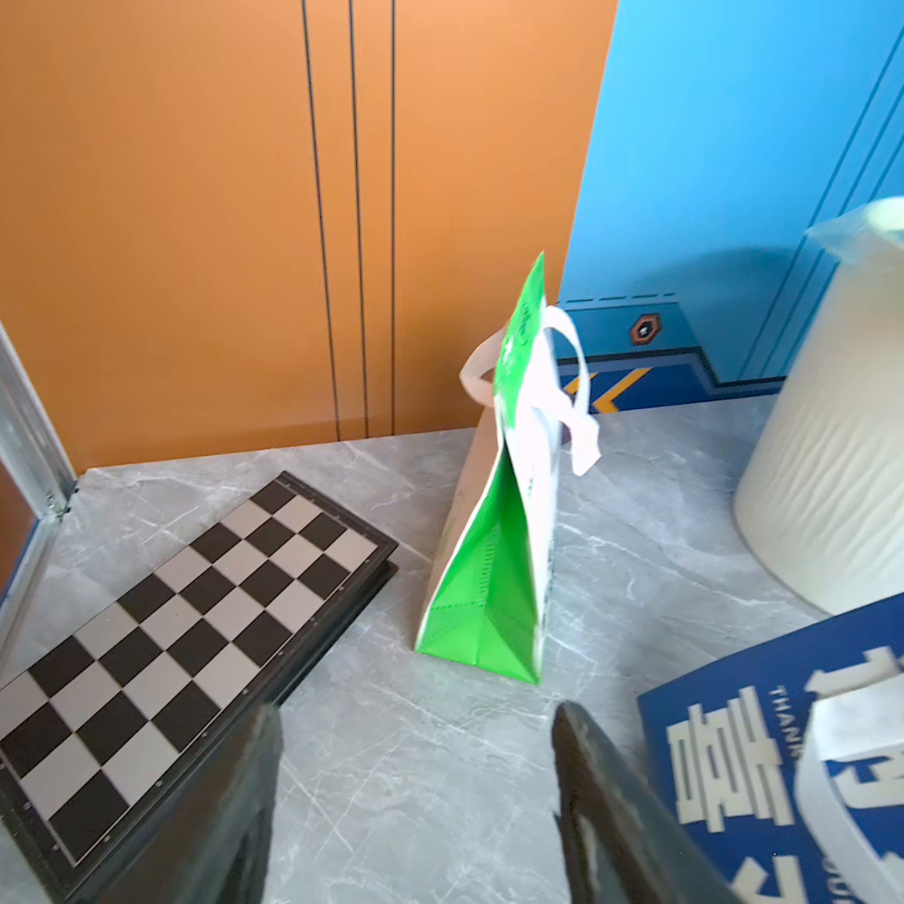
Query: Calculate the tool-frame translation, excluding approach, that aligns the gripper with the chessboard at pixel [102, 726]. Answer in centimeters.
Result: Move 22.4 cm left and 24.0 cm down.
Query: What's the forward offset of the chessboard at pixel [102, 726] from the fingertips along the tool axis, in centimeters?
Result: Approx. 17.3 cm.
